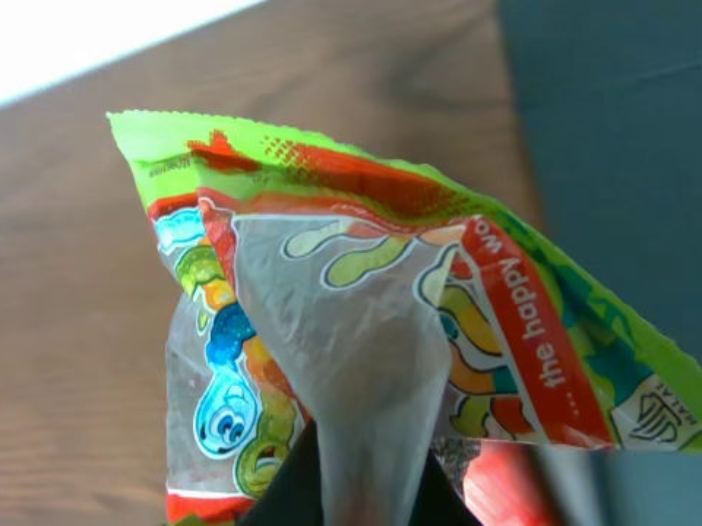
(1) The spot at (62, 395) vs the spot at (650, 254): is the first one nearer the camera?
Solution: Nope
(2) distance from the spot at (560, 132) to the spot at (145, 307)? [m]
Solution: 0.309 metres
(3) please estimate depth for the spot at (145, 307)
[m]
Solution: 0.356 metres
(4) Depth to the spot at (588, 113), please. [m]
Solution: 0.275 metres
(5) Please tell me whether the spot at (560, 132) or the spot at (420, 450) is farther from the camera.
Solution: The spot at (560, 132)
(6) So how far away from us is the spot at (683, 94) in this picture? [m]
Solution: 0.260 metres
